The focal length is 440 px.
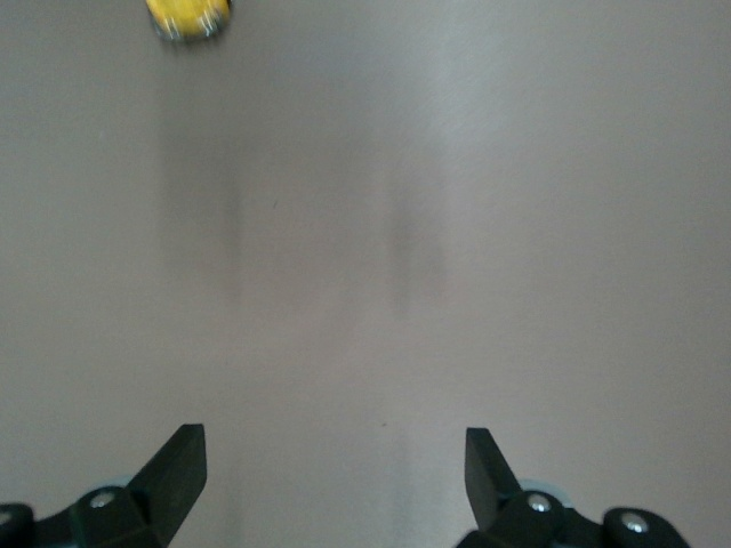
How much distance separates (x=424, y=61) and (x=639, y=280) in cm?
17.4

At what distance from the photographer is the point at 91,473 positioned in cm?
25.2

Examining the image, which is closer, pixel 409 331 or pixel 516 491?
pixel 516 491

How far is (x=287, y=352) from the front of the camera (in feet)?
0.823

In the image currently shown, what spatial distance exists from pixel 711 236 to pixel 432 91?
0.176 metres

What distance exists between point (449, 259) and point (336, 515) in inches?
6.23

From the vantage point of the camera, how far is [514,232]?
0.249 metres

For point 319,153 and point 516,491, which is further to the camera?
point 319,153

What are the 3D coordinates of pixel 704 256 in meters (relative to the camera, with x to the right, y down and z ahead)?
(0.187, -0.011, 0.244)

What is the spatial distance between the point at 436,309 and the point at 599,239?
99 millimetres

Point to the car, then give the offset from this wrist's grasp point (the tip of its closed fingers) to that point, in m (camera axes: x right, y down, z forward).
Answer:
(187,17), offset (-0.094, -0.210, 0.090)

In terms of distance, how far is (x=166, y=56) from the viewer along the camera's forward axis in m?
0.257

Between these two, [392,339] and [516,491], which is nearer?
[516,491]

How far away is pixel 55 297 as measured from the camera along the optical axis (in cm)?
25.5

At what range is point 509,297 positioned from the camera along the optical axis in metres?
0.248

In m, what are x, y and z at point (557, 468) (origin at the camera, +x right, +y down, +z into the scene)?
(0.106, 0.108, 0.246)

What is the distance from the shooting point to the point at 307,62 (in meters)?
0.254

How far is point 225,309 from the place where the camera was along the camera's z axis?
253mm
